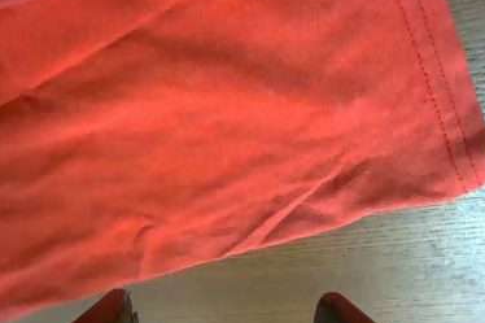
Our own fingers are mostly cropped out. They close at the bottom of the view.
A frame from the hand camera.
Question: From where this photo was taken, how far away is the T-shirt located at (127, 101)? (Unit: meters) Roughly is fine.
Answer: Around 0.19 m

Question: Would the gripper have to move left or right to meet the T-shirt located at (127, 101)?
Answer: Left

